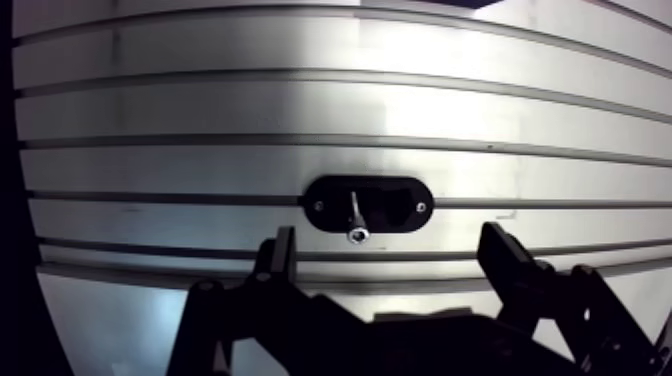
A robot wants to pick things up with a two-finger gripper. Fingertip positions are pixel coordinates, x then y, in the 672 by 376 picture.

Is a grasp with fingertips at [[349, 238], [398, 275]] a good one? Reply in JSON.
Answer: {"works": false, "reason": "finger_hits_object"}

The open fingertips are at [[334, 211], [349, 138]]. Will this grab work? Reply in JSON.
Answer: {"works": false, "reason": "finger_hits_object"}

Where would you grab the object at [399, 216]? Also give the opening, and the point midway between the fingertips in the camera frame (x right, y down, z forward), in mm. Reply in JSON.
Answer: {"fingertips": [[399, 241], [409, 162]], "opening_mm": 68, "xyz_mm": [67, 9, 306]}

